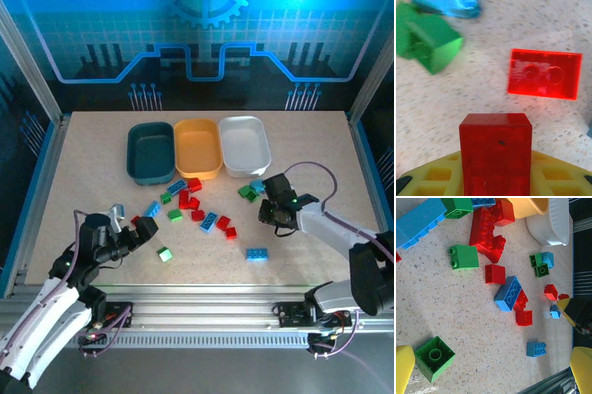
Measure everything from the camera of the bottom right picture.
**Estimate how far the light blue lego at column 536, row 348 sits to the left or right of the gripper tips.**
Right by 102mm

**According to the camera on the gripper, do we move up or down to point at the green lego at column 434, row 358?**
Down

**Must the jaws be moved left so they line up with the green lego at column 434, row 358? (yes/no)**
Yes

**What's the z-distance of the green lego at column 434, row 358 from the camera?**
178mm

